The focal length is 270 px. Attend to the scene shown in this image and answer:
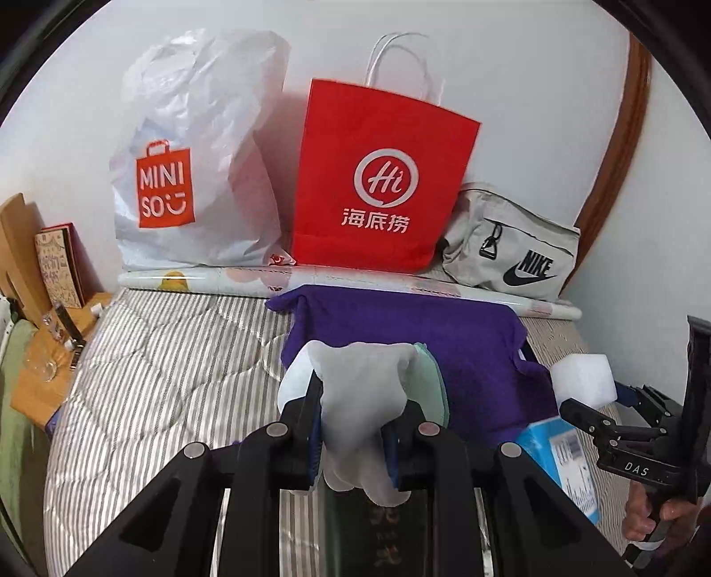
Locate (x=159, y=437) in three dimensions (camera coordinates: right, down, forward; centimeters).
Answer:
(-18.6, 12.6, 19.5)

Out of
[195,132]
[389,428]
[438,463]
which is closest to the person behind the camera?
[438,463]

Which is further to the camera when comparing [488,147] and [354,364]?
[488,147]

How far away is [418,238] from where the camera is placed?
0.40 metres

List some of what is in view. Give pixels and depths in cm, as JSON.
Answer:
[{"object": "grey-and-green glove", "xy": [368, 391], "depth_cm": 9.0}]

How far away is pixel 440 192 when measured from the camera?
0.35m

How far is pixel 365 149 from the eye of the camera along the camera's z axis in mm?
295

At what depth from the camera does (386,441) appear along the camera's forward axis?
0.08 m

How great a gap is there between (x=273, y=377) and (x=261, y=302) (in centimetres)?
11.4

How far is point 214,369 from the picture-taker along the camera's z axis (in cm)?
26.5

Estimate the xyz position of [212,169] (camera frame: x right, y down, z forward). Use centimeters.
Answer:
(-14.5, -14.5, 23.3)

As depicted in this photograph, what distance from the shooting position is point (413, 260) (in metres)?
0.43

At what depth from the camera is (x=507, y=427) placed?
27.4 centimetres

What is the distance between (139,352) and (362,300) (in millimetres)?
288

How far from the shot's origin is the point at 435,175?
12.85 inches

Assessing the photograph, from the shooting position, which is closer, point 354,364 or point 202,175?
point 354,364

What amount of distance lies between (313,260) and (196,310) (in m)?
0.19

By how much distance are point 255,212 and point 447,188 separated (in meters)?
0.26
